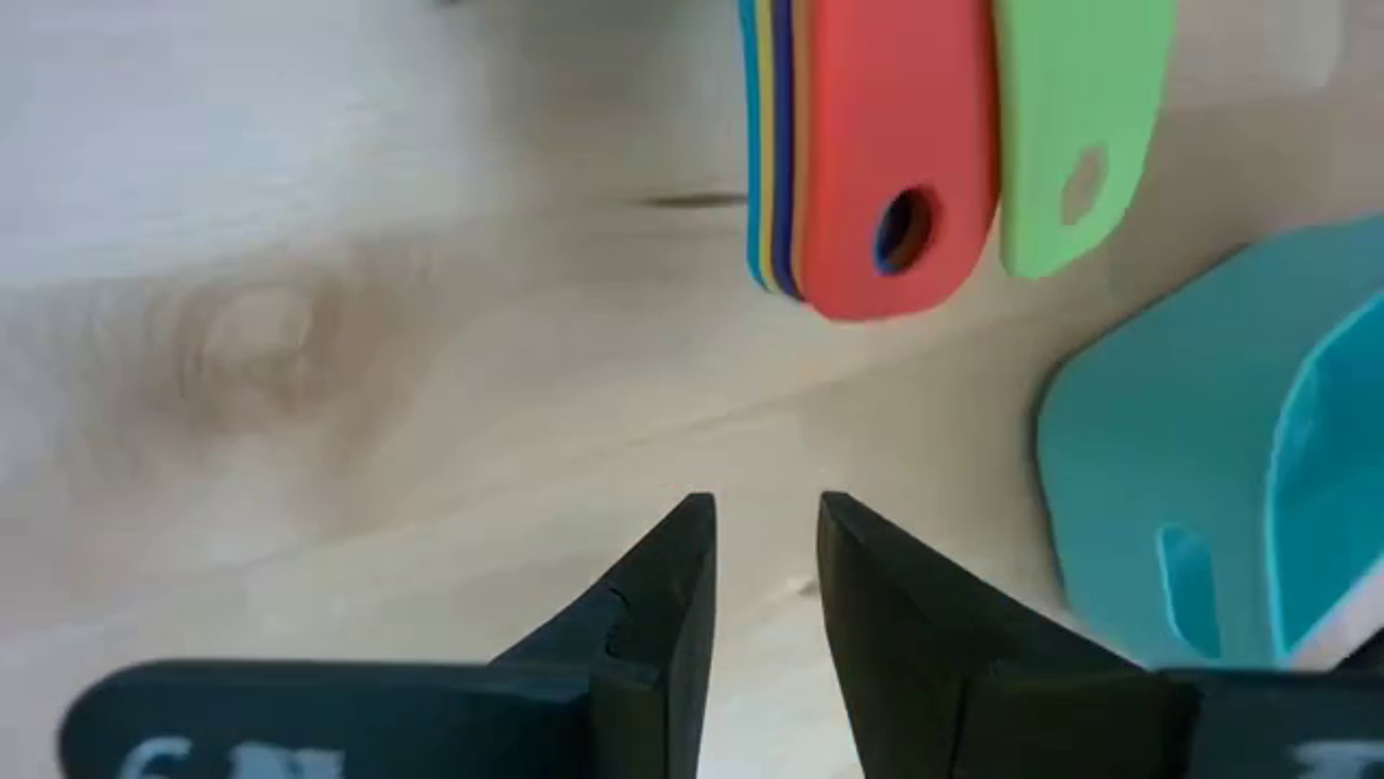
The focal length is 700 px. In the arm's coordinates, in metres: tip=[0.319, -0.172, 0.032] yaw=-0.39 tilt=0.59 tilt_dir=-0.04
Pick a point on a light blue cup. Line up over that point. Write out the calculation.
Light blue cup: at (1214, 414)
Going straight down, the gripper lands at: (663, 473)
Gap right in the image ≈ 0.096 m
Gap up in the image ≈ 0.010 m
Image right, in the arm's axes = (cos(yaw), sin(yaw)) = (cos(-0.39), sin(-0.39)) = (0.925, -0.380)
Image up, in the arm's axes = (-sin(yaw), cos(yaw)) = (0.380, 0.925)
Move = gap right × image right + gap up × image up = 0.096 × (0.925, -0.380) + 0.010 × (0.380, 0.925) = (0.093, -0.027) m
Goal = tip + move = (0.319, -0.172) + (0.093, -0.027) = (0.412, -0.199) m
Distance to move = √(0.093² + (-0.027)²) = 0.097 m
Already lined up (within 0.02 m)? 0.097 ≥ 0.02, so no
